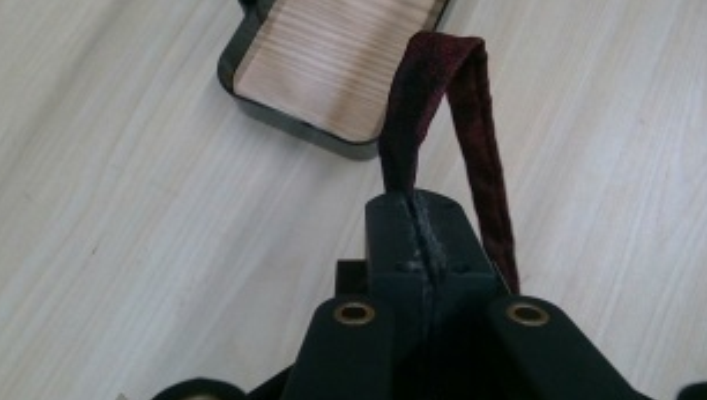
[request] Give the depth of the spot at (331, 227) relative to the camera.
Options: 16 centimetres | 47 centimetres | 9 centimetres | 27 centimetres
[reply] 27 centimetres
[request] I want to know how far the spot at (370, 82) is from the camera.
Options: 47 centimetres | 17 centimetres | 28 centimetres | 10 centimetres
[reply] 28 centimetres
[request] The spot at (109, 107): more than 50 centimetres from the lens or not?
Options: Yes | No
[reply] No
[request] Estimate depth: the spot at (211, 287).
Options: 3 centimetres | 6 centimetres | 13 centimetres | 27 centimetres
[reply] 27 centimetres
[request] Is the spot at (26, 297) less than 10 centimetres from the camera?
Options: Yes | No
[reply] No
